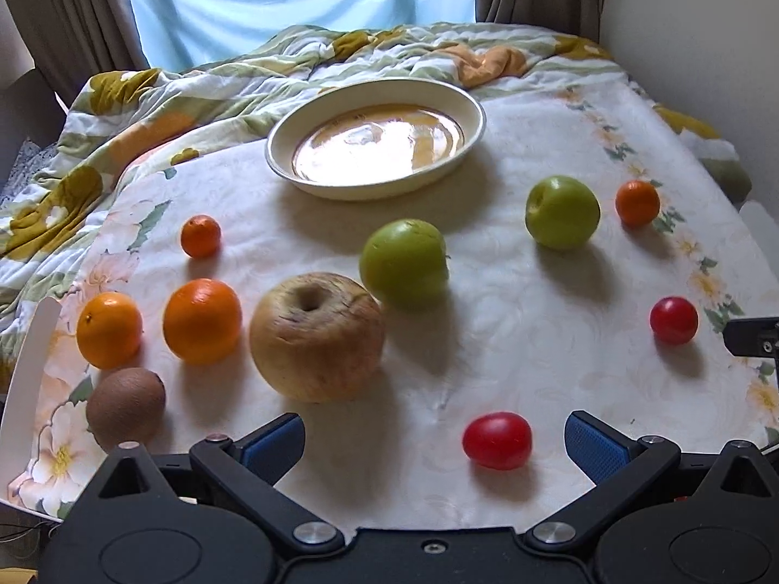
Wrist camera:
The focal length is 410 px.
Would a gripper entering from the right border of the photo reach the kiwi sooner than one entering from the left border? No.
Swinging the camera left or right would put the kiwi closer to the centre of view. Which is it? Left.
